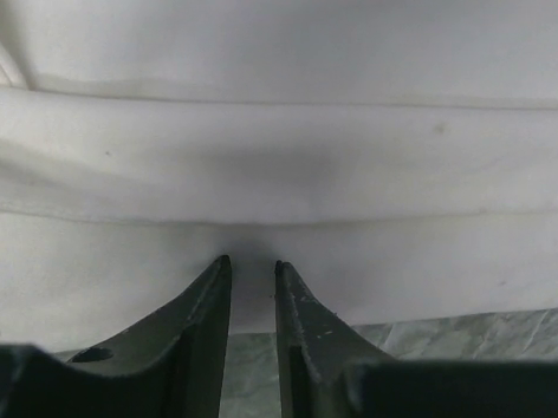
Q1. What's the length of the vector from point [82, 195] to point [56, 287] (centimetres)? No need to be exact. Number only.
A1. 3

Q2. If you measured straight from point [370, 240] to point [167, 208] with a ruler, what would you get (centimetres)? No need to be exact. Number only.
A2. 7

Q3. How far off is point [82, 195] from whoever took this picture (centimetres)? No need to be exact. Number only.
A3. 13

